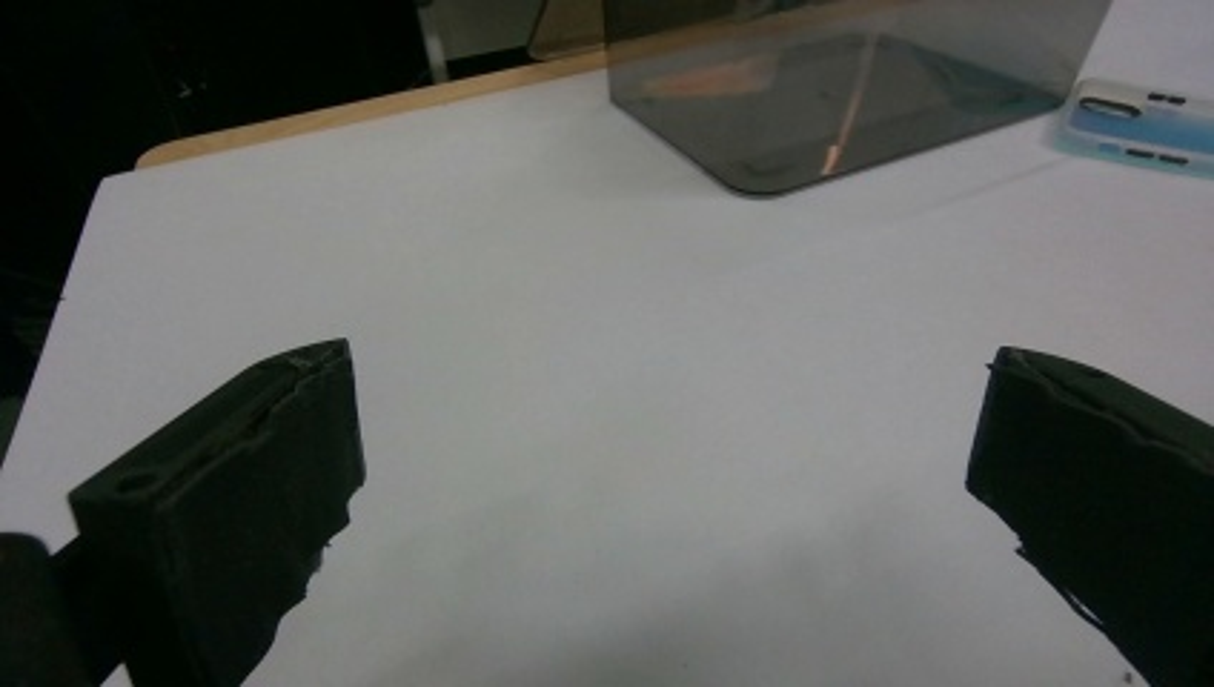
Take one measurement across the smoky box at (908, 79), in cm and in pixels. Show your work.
Real span ≈ 23.7 cm
Opposite edges: (644, 125), (1089, 48)
Span in the image = √((1089 - 644)² + (125 - 48)²) = 452 px
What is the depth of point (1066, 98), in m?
0.355
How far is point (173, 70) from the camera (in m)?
1.466
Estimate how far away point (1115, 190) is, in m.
0.285
